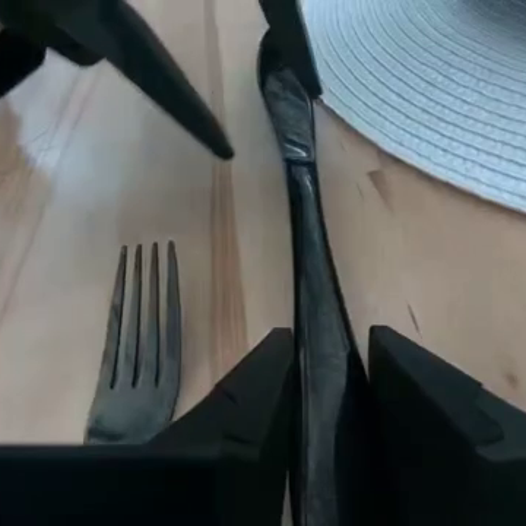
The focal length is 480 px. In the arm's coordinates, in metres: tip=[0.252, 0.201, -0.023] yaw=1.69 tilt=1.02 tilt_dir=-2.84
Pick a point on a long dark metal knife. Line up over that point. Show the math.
Long dark metal knife: pixel (309, 292)
Where the gripper would land: (332, 348)
Gap right in the image ≈ -0.004 m
Gap up in the image ≈ 0.011 m
Image right, in the arm's axes = (cos(yaw), sin(yaw)) = (cos(1.69), sin(1.69)) = (-0.119, 0.993)
Image up, in the arm's axes = (-sin(yaw), cos(yaw)) = (-0.993, -0.119)
Move = gap right × image right + gap up × image up = -0.004 × (-0.119, 0.993) + 0.011 × (-0.993, -0.119) = (-0.010, -0.005) m
Goal = tip + move = (0.252, 0.201) + (-0.010, -0.005) = (0.242, 0.196) m
Distance to move = √((-0.010)² + (-0.005)²) = 0.011 m
Lined up before moving (within 0.02 m)? 0.011 < 0.02, so yes
